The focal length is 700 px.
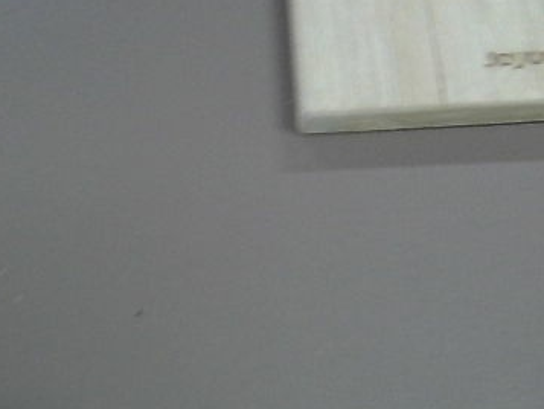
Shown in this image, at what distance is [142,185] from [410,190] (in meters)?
0.12

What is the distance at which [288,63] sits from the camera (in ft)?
1.19

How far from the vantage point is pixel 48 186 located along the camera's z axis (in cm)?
32.8

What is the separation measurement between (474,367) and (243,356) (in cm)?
9.6

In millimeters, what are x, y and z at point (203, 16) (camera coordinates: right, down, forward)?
(-36, -99, 377)

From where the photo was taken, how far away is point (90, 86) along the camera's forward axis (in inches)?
14.01

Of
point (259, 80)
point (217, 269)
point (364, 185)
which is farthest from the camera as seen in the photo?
point (259, 80)

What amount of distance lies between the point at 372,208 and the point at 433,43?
3.46 inches

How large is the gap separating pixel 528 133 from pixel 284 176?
11.9cm

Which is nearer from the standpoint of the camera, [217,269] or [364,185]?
[217,269]

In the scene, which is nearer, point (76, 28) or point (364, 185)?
point (364, 185)

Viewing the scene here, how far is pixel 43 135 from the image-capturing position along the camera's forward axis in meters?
0.34

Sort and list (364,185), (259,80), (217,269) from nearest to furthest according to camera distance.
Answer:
(217,269)
(364,185)
(259,80)

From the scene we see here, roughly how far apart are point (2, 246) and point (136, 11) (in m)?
0.15

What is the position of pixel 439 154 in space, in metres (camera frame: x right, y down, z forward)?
(0.079, -0.023, 0.339)

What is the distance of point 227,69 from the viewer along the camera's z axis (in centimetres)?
36.0

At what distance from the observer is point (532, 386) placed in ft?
0.95

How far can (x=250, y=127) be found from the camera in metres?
0.34

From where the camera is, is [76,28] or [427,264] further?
[76,28]

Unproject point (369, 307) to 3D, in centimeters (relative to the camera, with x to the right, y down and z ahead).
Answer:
(4.2, 4.4, 30.4)

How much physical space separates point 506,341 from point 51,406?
19.2cm

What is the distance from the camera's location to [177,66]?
1.186 feet

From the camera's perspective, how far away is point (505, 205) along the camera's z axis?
0.33m
